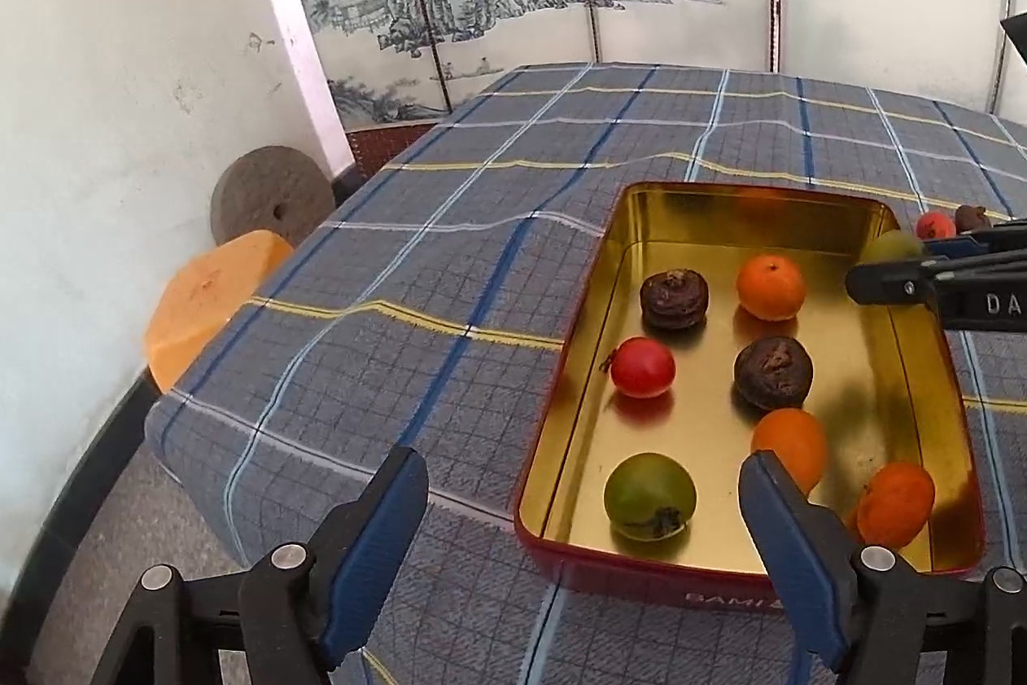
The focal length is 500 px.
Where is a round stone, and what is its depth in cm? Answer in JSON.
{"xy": [272, 196], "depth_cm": 136.6}
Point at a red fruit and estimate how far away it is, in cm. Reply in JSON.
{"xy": [642, 367], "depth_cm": 23.6}
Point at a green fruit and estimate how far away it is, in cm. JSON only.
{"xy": [650, 496], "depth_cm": 18.0}
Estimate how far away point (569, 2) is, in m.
1.087
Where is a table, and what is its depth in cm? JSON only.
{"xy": [433, 290], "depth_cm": 32.4}
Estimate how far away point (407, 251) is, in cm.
38.7
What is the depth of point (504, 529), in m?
0.210
